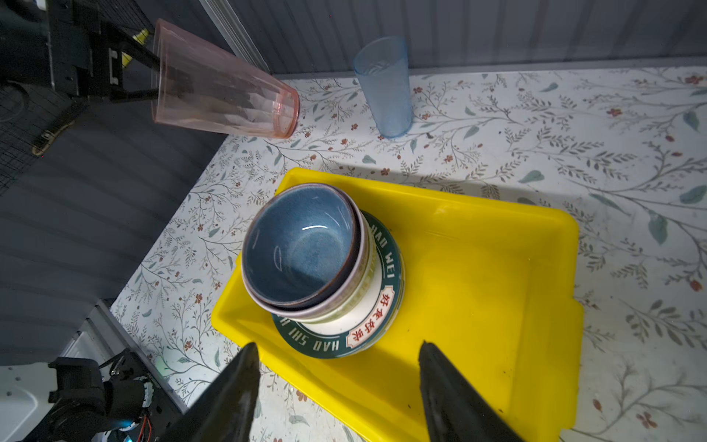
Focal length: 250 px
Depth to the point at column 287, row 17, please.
61.6cm.
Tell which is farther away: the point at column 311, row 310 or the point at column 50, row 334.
The point at column 50, row 334.
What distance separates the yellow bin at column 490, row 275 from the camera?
31.4cm.
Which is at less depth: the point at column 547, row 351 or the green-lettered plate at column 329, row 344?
The point at column 547, row 351.
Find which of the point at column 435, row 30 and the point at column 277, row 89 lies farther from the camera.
The point at column 435, row 30.
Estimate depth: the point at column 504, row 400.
25.9cm.
